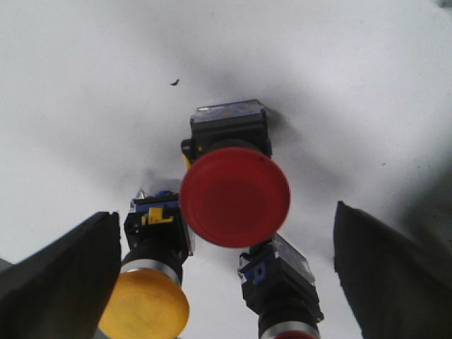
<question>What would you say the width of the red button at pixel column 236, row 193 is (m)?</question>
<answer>0.038 meters</answer>
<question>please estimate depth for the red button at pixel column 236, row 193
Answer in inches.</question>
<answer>4.6 inches</answer>
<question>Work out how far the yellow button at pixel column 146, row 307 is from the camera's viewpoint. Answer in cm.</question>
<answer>13.6 centimeters</answer>
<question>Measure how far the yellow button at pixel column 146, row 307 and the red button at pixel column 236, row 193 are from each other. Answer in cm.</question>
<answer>6.0 centimeters</answer>
